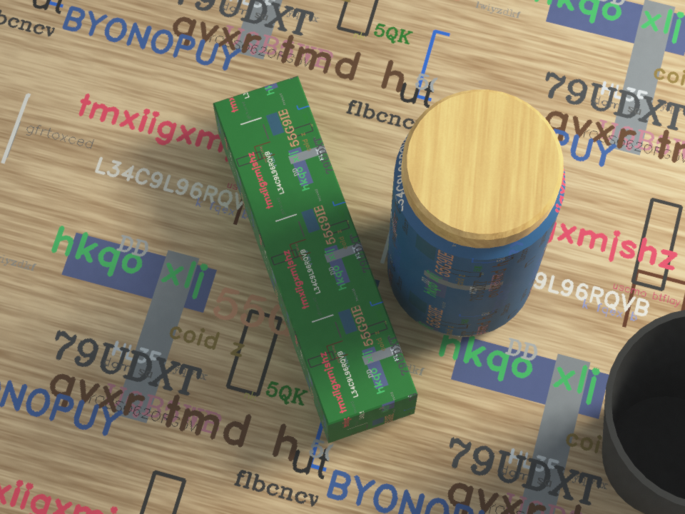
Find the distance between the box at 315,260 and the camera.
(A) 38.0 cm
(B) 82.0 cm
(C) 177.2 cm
B
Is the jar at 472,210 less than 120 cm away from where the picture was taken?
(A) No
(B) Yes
B
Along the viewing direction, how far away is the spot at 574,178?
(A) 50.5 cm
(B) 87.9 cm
B
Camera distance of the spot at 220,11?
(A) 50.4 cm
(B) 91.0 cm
B
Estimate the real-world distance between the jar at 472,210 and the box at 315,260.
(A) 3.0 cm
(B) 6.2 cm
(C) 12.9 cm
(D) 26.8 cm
C
